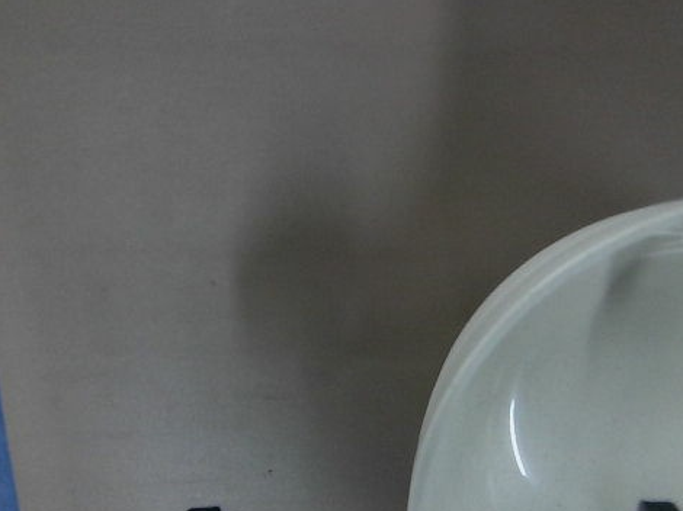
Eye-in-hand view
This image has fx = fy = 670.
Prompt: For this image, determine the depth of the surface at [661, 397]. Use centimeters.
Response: 21.5 centimeters

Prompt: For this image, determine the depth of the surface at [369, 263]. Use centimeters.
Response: 20.7 centimeters

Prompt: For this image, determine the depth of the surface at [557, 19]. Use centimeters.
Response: 19.1 centimeters

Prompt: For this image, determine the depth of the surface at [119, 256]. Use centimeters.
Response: 20.7 centimeters

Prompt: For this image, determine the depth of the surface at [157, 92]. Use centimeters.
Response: 19.6 centimeters

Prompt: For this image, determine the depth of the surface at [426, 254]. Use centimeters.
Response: 20.6 centimeters

